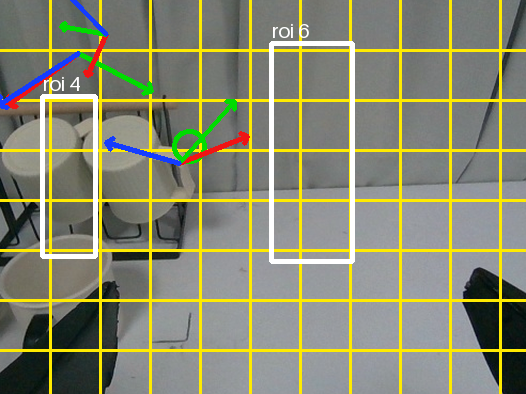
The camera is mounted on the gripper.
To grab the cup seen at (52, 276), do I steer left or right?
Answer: Easy: left.
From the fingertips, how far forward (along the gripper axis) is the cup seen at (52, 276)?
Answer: Something like 24.2 cm.
